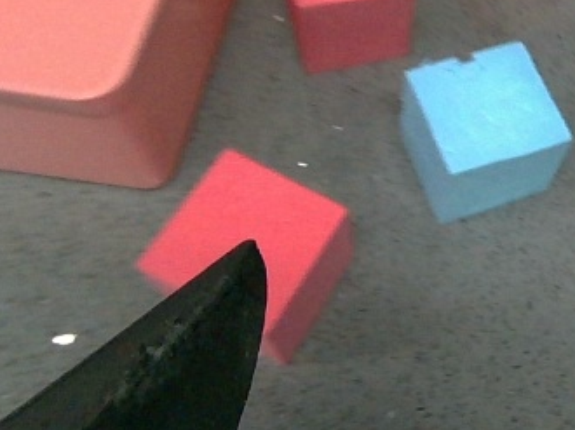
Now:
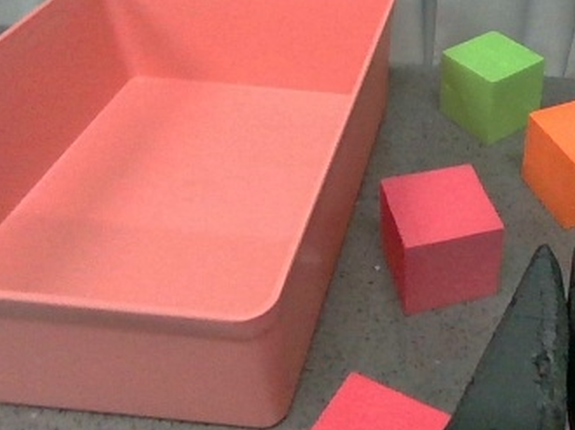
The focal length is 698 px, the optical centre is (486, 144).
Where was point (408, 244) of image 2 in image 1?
[300, 3]
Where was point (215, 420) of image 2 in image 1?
[92, 180]
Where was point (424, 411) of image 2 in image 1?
[300, 194]
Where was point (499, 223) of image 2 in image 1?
out of view
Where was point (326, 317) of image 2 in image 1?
[219, 72]
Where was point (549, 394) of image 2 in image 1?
on the gripper
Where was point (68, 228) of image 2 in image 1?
out of view
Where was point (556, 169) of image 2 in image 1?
out of view
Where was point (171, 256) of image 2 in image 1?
out of view
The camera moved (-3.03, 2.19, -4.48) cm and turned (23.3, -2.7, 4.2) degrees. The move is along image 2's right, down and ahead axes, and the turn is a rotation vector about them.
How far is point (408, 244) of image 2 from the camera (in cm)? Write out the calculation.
Same point in image 1: (300, 3)
Lens distortion: small
With the camera's turn undone = (300, 3) rotated by (-23.3, 2.7, -4.2) degrees = (335, 303)
Parallax in x = 335 − 408 = -73 px
Pixels from centre = 335 − 486 = -151 px
Depth = (focal length × move right − pixels from centre × move ahead) / parallax = (698 × (-3.03) − (-151) × (-4.48)) / (-73) = (-2114.94 − 676.48) / (-73) = -2791.42 / (-73) = 38.2 cm
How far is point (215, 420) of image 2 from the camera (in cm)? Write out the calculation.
Same point in image 1: (92, 180)
Lens distortion: small
With the camera's turn undone = (92, 180) rotated by (-23.3, 2.7, -4.2) degrees = (105, 515)
Parallax in x = 105 − 215 = -110 px
Pixels from centre = 105 − 486 = -381 px
Depth = (focal length × move right − pixels from centre × move ahead) / parallax = (698 × (-3.03) − (-381) × (-4.48)) / (-110) = (-2114.94 − 1706.88) / (-110) = -3821.82 / (-110) = 34.7 cm
